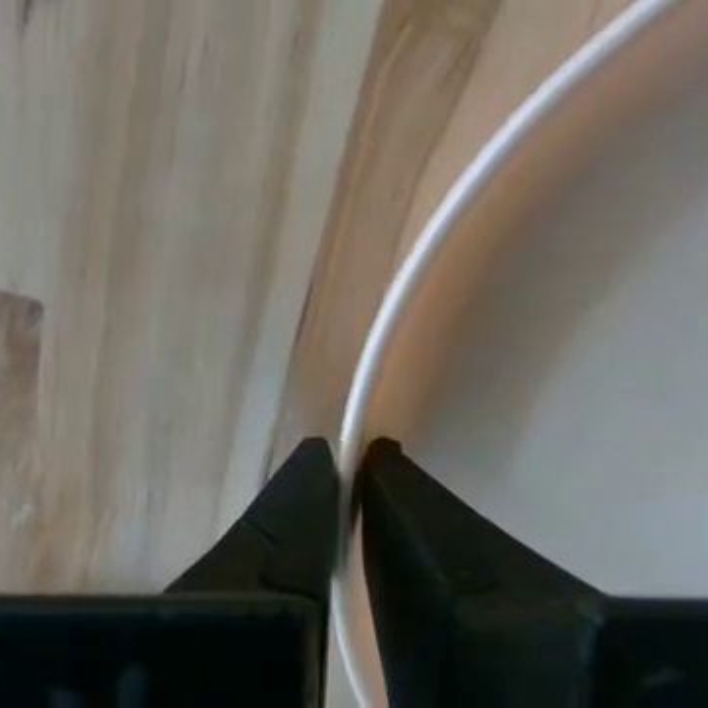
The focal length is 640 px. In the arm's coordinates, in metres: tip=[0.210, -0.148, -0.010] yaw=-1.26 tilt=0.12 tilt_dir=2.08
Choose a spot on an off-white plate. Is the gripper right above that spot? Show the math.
Off-white plate: pixel (640, 362)
Spot straight below the gripper: (353, 447)
Gap right in the picture ≈ 0.046 m
Gap up in the picture ≈ 0.019 m
Picture right, in the arm's axes = (cos(yaw), sin(yaw)) = (cos(-1.26), sin(-1.26)) = (0.306, -0.952)
Picture up, in the arm's axes = (-sin(yaw), cos(yaw)) = (0.952, 0.306)
Move = gap right × picture right + gap up × picture up = 0.046 × (0.306, -0.952) + 0.019 × (0.952, 0.306) = (0.032, -0.038) m
Target = tip + move = (0.210, -0.148) + (0.032, -0.038) = (0.242, -0.186) m
Distance to move = √(0.032² + (-0.038)²) = 0.050 m
Lined up (within 0.02 m)? 0.050 ≥ 0.02, so no
